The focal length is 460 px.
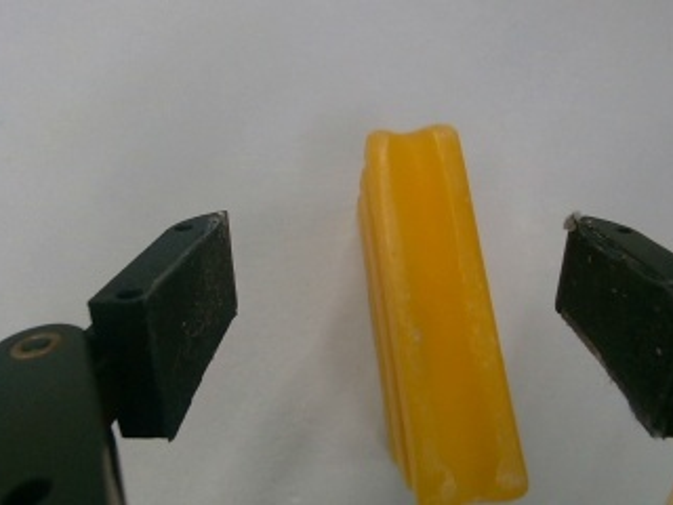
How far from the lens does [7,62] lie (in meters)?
0.225

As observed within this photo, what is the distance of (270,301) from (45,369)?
13.0 centimetres

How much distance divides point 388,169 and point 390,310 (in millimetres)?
42

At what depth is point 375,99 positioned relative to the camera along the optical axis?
221 mm

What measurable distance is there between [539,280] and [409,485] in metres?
0.112

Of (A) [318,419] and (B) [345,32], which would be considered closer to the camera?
(A) [318,419]

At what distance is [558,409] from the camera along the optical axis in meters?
0.185

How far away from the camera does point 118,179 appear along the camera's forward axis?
0.691 ft

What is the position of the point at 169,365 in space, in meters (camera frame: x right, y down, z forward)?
(-0.028, 0.019, 0.079)

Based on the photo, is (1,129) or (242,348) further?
(1,129)

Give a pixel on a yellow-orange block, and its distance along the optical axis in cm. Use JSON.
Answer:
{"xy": [442, 316], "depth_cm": 12.6}

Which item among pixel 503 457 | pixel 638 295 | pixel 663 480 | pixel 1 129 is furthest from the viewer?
pixel 1 129

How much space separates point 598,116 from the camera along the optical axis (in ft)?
0.716

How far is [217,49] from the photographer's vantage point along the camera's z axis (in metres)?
0.227

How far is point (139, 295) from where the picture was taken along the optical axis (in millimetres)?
75

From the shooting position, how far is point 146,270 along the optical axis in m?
0.081

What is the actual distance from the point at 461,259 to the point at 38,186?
189mm

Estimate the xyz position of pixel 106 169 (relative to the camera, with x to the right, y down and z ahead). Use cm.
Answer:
(-10.4, -3.8, 21.2)
